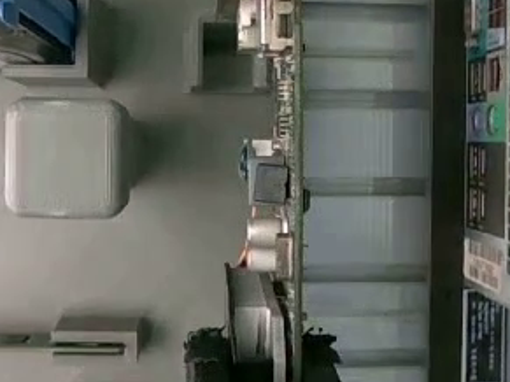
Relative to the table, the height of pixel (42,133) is 14.2cm.
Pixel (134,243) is 0.0cm above the table.
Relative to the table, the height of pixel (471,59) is 1.8cm.
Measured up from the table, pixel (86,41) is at 4.3cm.
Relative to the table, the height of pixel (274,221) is 15.2cm.
